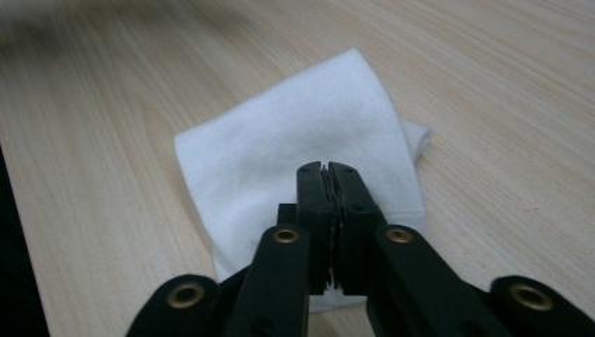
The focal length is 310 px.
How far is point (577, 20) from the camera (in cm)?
15.5
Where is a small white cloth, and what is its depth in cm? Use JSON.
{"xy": [323, 118], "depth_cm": 11.3}
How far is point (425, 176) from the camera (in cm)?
12.1
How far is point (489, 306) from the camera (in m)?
0.055
